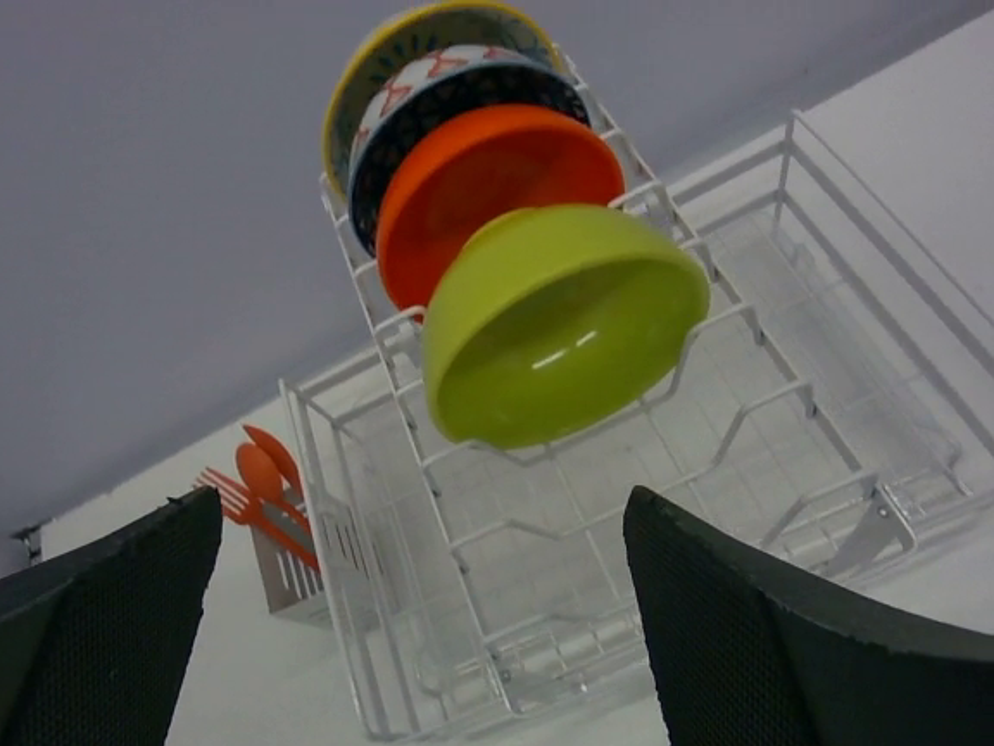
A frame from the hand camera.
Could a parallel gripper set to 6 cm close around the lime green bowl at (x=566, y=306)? No.
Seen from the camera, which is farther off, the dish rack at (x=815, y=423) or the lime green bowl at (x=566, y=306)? Between the dish rack at (x=815, y=423) and the lime green bowl at (x=566, y=306), the one lying at greater depth is the dish rack.
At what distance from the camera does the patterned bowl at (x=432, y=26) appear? Relative to the camera, the patterned bowl at (x=432, y=26) sits at a depth of 27.8 cm.
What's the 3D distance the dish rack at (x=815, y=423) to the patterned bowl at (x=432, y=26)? The distance of the dish rack at (x=815, y=423) from the patterned bowl at (x=432, y=26) is about 37.3 cm.
